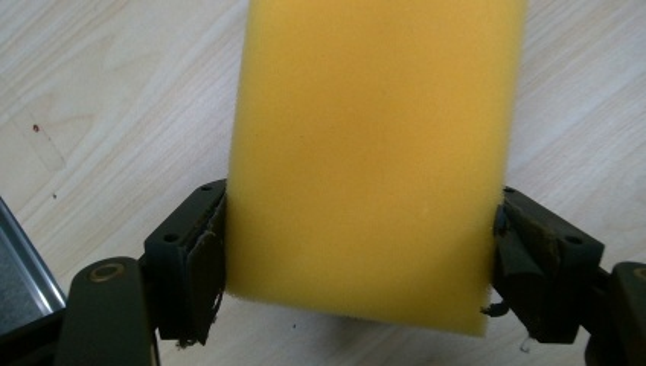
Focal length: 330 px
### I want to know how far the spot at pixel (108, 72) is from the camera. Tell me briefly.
Looking through the camera, the spot at pixel (108, 72) is about 6 inches away.

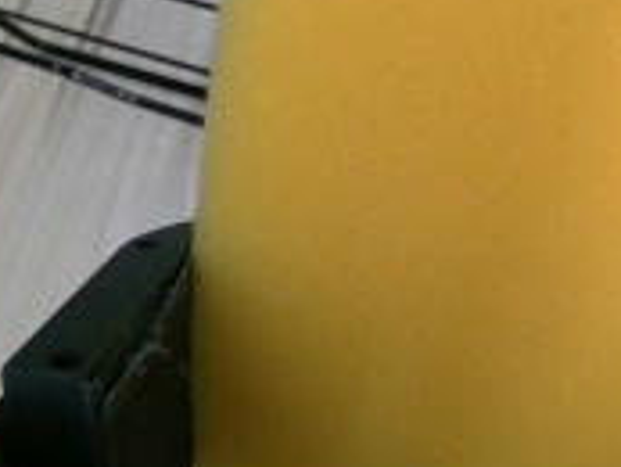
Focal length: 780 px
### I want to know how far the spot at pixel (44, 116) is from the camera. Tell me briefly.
Looking through the camera, the spot at pixel (44, 116) is about 11 inches away.

